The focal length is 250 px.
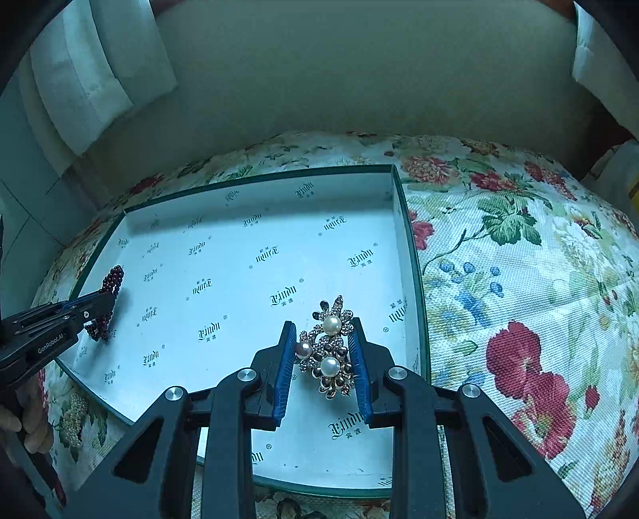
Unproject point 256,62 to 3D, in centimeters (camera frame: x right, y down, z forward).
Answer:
(-11.3, -35.1, 30.0)

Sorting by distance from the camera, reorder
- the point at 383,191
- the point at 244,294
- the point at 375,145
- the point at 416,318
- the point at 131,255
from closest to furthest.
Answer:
the point at 416,318 < the point at 244,294 < the point at 383,191 < the point at 131,255 < the point at 375,145

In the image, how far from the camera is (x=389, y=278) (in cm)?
15.8

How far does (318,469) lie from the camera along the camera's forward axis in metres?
0.094

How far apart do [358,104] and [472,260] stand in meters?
0.349

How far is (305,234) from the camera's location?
0.195 metres

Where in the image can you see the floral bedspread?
[519, 260]

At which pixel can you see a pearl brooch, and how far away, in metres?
[330,351], 0.114 metres

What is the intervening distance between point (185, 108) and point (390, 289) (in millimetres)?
500

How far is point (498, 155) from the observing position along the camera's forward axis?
275mm

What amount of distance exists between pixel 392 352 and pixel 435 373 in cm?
2.9

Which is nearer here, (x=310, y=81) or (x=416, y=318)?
(x=416, y=318)

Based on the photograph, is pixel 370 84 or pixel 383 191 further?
pixel 370 84

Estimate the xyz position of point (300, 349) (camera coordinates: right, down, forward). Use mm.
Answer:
(-11, 41, 115)

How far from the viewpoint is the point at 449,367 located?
0.387ft

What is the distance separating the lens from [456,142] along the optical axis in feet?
0.998

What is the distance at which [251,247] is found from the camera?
0.646ft

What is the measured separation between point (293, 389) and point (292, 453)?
3.8cm

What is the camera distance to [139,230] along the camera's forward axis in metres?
0.255
